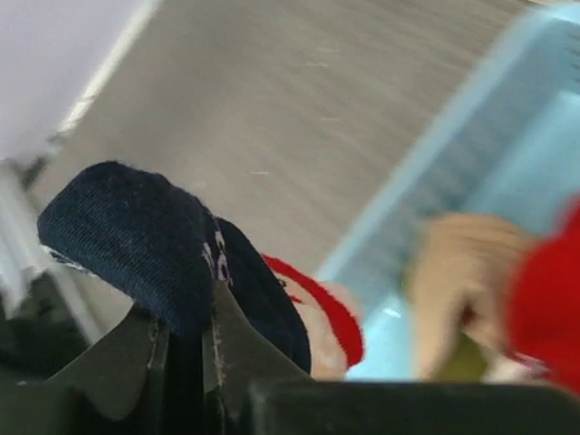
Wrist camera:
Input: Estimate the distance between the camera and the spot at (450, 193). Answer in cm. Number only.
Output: 34.3
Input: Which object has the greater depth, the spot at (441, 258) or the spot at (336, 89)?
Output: spot at (336, 89)
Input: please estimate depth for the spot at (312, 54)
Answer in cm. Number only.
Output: 48.8
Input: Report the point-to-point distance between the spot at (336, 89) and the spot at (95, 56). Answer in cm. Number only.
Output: 38.9
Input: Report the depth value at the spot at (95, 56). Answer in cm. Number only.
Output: 70.5
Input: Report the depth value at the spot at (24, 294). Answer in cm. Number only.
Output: 60.4
